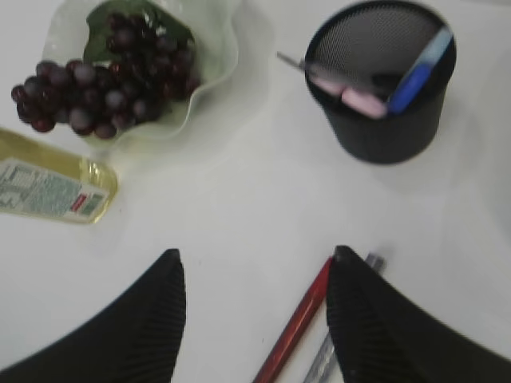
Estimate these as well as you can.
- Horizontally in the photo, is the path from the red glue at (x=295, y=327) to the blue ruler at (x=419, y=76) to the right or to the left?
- right
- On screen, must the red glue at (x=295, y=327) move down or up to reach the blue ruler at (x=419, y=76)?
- up
